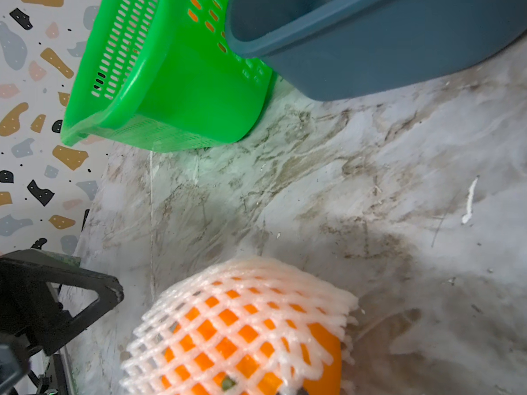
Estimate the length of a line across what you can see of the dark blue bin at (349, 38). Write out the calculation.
True size ≈ 13.4 cm
Edge pixels: (226, 37), (516, 37)
Size in the image = 516 - 226 = 290 px
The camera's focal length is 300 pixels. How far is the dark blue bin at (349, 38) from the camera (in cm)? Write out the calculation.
Depth = focal length × true size / size in the image = 300 × 13.4 / 290 = 13.9 cm
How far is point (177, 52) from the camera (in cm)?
16.8
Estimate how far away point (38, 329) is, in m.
0.19
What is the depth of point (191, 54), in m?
0.17
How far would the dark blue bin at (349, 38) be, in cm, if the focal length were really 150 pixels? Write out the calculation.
Depth = focal length × true size / size in the image = 150 × 13.4 / 290 = 6.9 cm
